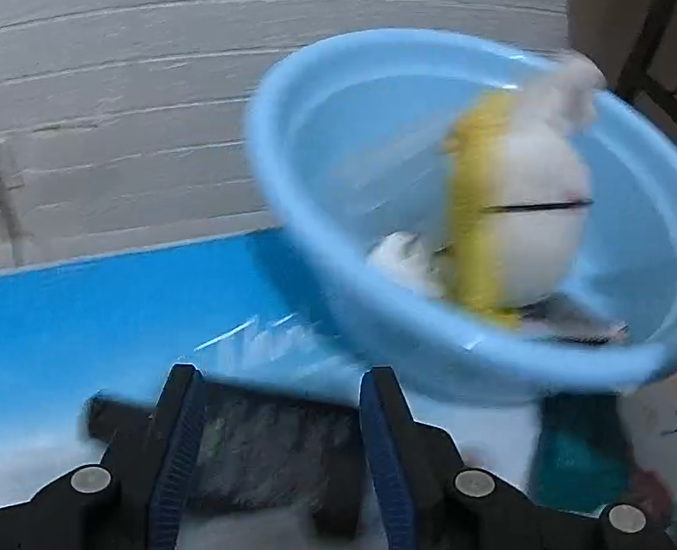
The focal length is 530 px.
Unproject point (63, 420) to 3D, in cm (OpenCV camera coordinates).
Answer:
(-12.5, 6.9, 21.3)

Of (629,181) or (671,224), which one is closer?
(671,224)

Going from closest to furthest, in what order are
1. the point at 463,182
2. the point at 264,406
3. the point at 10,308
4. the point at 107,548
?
1. the point at 107,548
2. the point at 463,182
3. the point at 264,406
4. the point at 10,308

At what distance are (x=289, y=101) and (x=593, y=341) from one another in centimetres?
18.5

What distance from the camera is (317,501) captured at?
0.188 metres

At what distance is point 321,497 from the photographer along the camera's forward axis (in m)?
0.190

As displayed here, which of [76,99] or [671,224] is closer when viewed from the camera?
[671,224]

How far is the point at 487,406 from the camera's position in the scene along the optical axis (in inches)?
9.96

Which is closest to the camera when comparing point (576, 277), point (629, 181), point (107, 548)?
point (107, 548)

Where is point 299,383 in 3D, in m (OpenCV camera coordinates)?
(-0.018, 0.052, 0.248)

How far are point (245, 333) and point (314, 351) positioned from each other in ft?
0.117

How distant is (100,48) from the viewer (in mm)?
558

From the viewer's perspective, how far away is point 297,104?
0.258 meters

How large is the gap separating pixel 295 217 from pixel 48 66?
55.7 cm

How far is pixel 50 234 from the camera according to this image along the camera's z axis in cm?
75.9

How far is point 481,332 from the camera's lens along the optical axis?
0.527 ft

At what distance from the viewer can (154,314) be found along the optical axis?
260mm

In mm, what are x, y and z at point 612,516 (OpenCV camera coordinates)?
(44, 38, 69)

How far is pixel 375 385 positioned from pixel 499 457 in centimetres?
15.9

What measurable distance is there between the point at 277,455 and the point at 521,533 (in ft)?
0.469

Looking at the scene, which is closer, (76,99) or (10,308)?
(10,308)

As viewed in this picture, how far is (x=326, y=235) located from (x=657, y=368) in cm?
13.0

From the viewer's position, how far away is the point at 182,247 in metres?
0.293
